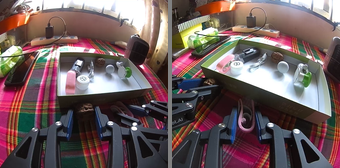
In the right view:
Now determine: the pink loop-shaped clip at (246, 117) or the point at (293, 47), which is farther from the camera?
The point at (293, 47)
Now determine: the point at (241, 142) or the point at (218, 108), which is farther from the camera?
The point at (218, 108)
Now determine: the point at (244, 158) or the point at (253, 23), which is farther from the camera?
The point at (253, 23)
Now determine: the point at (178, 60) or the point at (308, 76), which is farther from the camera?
The point at (178, 60)
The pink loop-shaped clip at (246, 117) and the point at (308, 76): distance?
13.7 cm
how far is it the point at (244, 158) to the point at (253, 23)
51.1 cm
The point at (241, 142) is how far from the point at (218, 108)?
6.3 cm
